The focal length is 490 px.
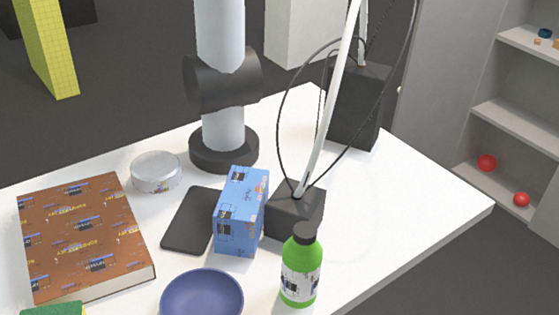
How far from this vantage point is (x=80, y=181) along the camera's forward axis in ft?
2.61

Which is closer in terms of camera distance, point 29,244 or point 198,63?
point 29,244

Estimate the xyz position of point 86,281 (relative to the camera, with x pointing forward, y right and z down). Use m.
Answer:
(0.640, -0.252, 0.162)

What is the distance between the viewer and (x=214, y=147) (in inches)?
34.14

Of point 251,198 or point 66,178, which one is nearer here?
point 251,198

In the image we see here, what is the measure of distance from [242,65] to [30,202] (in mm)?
389

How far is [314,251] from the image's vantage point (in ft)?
1.99

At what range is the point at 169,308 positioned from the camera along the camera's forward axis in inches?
25.04

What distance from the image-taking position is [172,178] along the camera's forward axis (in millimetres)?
819

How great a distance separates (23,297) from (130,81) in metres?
1.99

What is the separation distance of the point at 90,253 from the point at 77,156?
4.776 ft

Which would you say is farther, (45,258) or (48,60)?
(48,60)

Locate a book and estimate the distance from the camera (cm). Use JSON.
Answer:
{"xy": [82, 241], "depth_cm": 69.4}

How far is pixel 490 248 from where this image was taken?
5.613 ft

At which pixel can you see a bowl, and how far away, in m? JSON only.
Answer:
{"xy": [201, 303], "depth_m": 0.653}

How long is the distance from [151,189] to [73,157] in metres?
1.35

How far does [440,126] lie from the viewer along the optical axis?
1.83 meters

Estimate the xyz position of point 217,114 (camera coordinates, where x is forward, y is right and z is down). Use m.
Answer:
(0.822, -0.104, -0.072)

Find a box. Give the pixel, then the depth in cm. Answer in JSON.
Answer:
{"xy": [241, 212], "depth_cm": 68.9}

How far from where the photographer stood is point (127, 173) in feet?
2.83
